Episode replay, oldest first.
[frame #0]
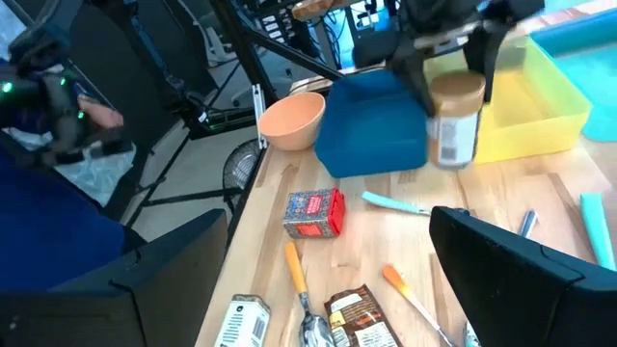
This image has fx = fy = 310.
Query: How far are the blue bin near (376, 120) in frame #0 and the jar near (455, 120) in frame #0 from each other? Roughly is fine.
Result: 32cm.
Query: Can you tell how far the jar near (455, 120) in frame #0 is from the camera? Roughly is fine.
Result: 33cm.
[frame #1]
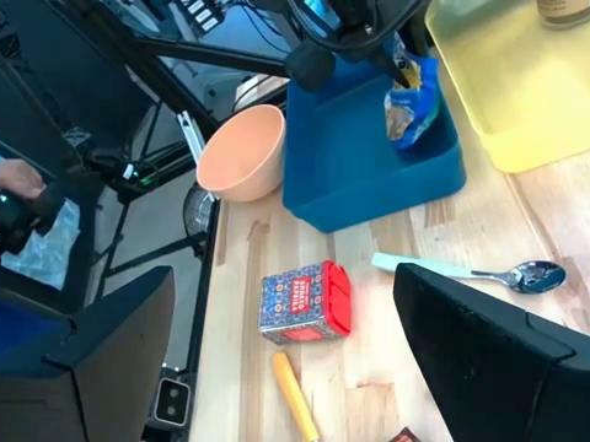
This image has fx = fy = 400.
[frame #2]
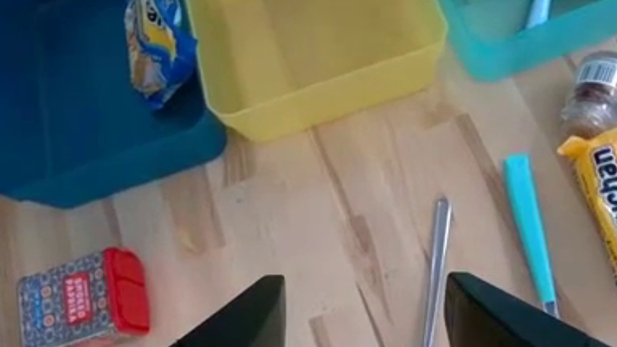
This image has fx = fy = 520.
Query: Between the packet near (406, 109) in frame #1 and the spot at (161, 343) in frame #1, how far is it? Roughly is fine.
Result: 39cm.
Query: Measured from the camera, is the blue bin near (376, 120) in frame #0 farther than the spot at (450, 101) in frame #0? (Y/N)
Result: Y.
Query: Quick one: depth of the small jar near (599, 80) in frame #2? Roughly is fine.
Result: 37cm.
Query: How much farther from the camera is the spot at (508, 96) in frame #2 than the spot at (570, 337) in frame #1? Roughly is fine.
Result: 35cm.
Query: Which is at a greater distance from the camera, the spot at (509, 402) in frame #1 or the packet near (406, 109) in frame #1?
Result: The packet near (406, 109) in frame #1.
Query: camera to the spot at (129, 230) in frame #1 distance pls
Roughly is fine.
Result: 257cm.
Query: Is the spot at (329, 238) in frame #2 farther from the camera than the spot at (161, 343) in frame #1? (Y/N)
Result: Y.
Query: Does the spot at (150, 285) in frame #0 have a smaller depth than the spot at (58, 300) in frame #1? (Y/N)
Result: Y.
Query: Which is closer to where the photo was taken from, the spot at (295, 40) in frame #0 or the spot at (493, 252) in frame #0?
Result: The spot at (493, 252) in frame #0.
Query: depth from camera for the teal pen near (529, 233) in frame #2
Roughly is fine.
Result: 36cm.
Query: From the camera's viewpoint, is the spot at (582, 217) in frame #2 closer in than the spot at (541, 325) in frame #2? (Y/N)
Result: N.
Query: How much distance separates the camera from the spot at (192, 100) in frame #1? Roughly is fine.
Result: 62cm.
